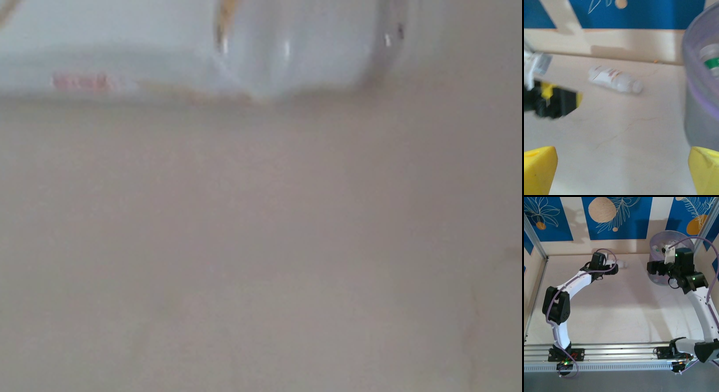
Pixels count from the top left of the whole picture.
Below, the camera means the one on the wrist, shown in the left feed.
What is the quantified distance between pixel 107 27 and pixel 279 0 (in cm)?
5.6

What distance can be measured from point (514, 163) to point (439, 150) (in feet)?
0.117

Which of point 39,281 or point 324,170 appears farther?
point 324,170

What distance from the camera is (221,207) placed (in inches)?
10.31

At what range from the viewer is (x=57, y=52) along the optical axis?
0.705 ft

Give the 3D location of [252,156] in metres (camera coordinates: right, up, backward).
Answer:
(-0.003, 0.016, -0.272)

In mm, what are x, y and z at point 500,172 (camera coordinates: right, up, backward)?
(103, 10, -299)

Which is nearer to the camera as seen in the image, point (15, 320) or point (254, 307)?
point (15, 320)

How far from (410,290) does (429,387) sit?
36 mm

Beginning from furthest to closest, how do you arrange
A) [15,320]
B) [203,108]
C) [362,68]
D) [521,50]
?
[521,50]
[203,108]
[362,68]
[15,320]

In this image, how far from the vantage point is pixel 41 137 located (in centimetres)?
25.3

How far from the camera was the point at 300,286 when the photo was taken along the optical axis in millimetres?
260

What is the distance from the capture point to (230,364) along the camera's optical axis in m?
0.244

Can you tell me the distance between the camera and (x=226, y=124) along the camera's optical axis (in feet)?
0.896

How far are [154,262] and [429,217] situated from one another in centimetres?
11.3

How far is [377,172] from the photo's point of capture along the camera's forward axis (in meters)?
0.284

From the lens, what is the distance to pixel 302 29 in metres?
0.231
